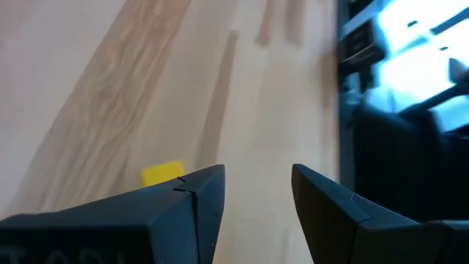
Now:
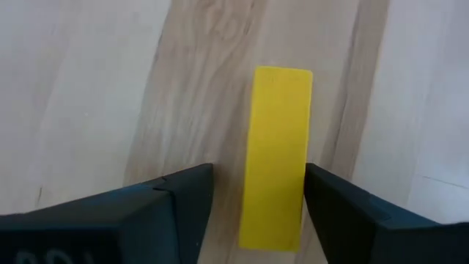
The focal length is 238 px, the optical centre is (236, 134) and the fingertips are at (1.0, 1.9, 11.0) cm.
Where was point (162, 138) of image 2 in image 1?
[47, 196]
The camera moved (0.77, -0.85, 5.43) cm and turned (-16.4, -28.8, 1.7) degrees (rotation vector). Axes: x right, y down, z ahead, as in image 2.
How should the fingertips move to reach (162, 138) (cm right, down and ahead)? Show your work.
Match in image 1: (47, 196)
Lens distortion: small
Corrected for the turn = (47, 196) rotated by (16.4, 28.8, -1.7) degrees = (199, 123)
Disparity in x = 199 − 162 = 37 px
Pixels from centre = 199 − 236 = -37 px
Depth = (focal length × move right − pixels from centre × move ahead) ÷ disparity = (238 × 0.77 − (-37) × 5.43) ÷ 37 = (183.26 − (-200.91)) ÷ 37 = 384.17 ÷ 37 = 10.4 cm
Right of the camera = (x − centre x) × depth ÷ focal length = (162 − 236) × 10.4 ÷ 238 = -3.2 cm
Down from the camera = (y − centre y) × depth ÷ focal length = (138 − 134) × 10.4 ÷ 238 = 0.2 cm
Offset = (right, down, depth) − fingertips = (-3.2, 0.2, 10.4) − (1.0, 1.9, 11.0) = (-4.2, -1.7, -0.6) cm
Between the fingers? no
